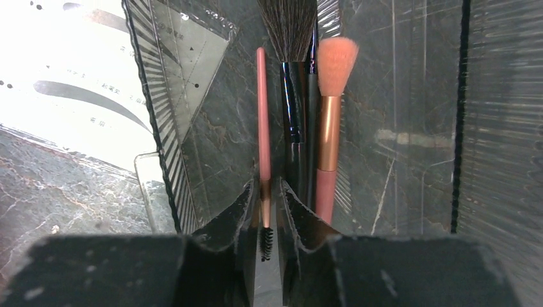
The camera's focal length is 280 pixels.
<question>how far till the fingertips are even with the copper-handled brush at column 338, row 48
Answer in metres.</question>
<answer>0.042 metres.</answer>
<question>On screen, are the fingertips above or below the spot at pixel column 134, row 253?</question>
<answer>Above.</answer>
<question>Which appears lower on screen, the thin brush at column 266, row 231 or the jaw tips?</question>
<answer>The thin brush at column 266, row 231.</answer>
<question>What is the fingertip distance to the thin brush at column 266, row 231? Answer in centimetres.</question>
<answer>2.8 centimetres.</answer>
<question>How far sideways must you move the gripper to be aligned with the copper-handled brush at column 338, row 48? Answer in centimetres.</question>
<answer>3.4 centimetres to the right.</answer>
